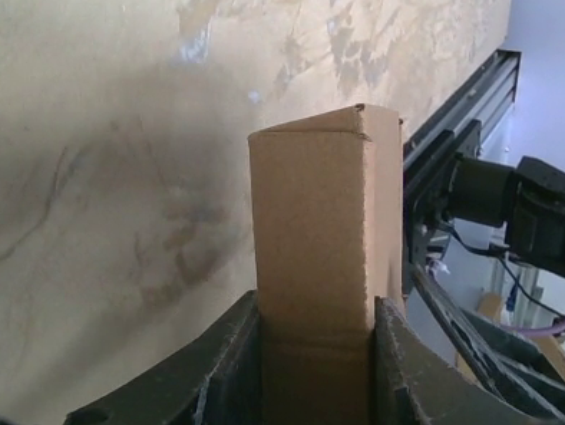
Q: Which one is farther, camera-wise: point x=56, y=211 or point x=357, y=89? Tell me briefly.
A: Point x=357, y=89 is more distant.
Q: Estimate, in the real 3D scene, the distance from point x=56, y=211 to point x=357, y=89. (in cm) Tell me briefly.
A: That's roughly 21.8 cm.
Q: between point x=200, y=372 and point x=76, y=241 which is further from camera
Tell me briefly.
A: It would be point x=76, y=241.
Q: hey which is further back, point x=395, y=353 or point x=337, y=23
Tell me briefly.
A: Point x=337, y=23 is more distant.
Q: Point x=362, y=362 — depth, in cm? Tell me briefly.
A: Around 12.0 cm.
